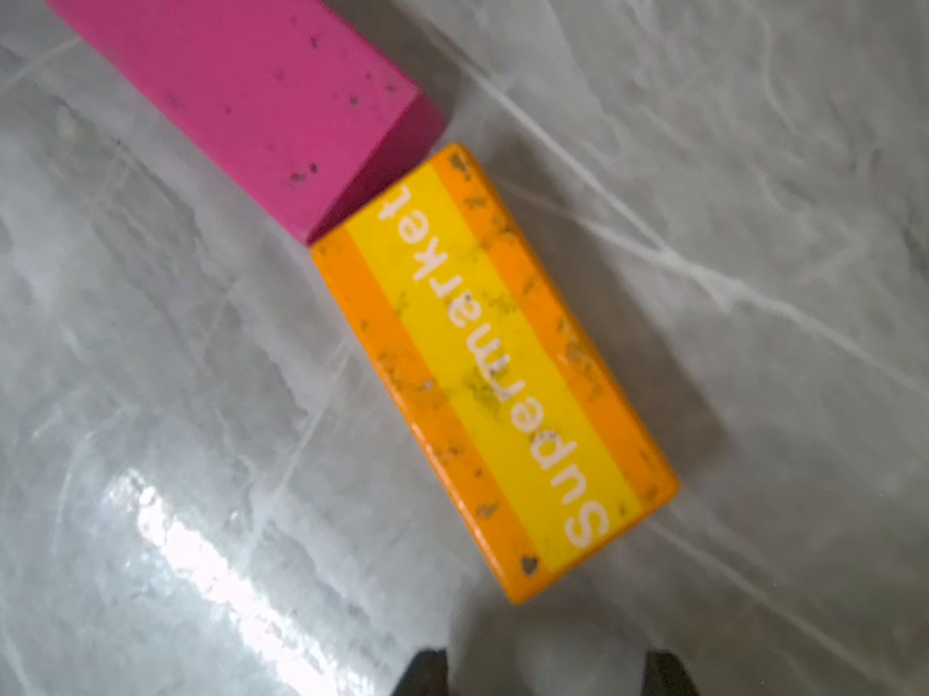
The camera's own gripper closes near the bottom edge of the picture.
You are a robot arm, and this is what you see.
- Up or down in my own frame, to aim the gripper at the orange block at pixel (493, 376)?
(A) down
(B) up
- B
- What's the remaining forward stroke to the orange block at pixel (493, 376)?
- 1.5 cm
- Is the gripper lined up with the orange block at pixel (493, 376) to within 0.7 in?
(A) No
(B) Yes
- A
